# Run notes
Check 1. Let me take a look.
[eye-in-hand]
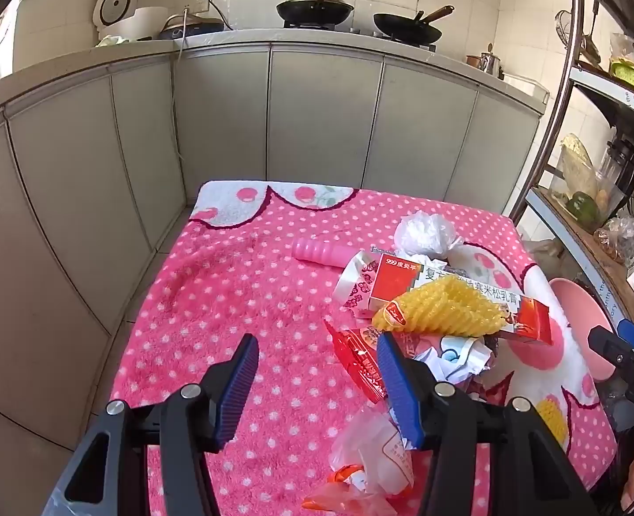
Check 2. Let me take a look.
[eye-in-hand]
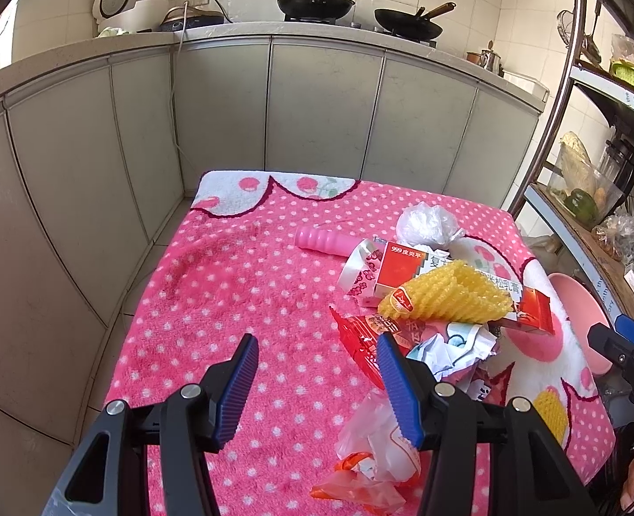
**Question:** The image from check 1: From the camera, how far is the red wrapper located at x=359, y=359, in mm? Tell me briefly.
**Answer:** About 172 millimeters.

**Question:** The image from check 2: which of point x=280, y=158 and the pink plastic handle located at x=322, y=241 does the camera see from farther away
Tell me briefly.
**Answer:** point x=280, y=158

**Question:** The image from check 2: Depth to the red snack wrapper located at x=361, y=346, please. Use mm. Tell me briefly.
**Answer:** Roughly 171 millimeters.

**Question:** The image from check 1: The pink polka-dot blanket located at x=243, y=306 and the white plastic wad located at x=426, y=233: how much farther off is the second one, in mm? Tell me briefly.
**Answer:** Approximately 44 millimeters.

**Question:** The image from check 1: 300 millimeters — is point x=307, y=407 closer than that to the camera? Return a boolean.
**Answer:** true

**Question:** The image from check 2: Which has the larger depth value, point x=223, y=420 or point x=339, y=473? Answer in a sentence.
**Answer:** Point x=339, y=473 is the farther one.

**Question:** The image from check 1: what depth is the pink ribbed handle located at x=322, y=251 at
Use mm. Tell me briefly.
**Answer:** 278 millimeters.

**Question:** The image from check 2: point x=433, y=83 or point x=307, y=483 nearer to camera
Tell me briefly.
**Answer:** Going with point x=307, y=483.

